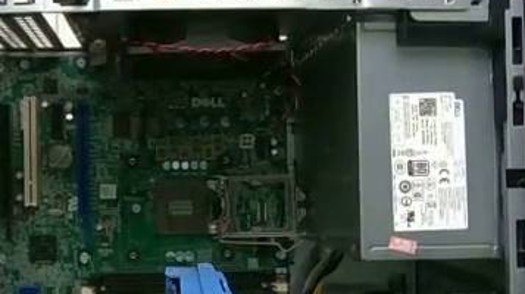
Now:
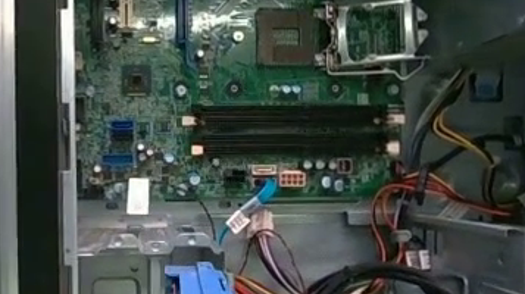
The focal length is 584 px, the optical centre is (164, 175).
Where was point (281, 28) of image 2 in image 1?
[176, 199]
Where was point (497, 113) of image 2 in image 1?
[384, 270]
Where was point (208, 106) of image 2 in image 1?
[109, 272]
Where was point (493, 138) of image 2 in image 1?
out of view
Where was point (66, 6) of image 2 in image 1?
out of view
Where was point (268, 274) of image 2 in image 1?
out of view
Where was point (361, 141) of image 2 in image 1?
out of view
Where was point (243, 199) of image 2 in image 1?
out of view
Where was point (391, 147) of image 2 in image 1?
out of view
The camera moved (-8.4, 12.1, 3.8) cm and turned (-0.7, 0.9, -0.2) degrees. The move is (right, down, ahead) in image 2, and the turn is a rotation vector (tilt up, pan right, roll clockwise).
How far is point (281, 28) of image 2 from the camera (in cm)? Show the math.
In image 1: (176, 199)
Lens distortion: small
Corrected for the turn = (176, 199) rotated by (0.7, -0.9, 0.2) degrees = (167, 192)
Disparity in y = 192 - 28 = 164 px
Pixels from centre = 192 - 175 = 17 px
Depth = (focal length * move down - pixels from centre * move ahead) / disparity = (584 * 12.1 - 17 * 3.8) / 164 = (7066.4 - 64.6) / 164 = 7001.8 / 164 = 42.7 cm
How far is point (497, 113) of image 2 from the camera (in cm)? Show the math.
In image 1: (384, 270)
Lens distortion: small
Corrected for the turn = (384, 270) rotated by (0.7, -0.9, 0.2) degrees = (373, 263)
Disparity in y = 263 - 113 = 150 px
Pixels from centre = 263 - 175 = 88 px
Depth = (focal length * move down - pixels from centre * move ahead) / disparity = (584 * 12.1 - 88 * 3.8) / 150 = (7066.4 - 334.4) / 150 = 6732 / 150 = 44.9 cm
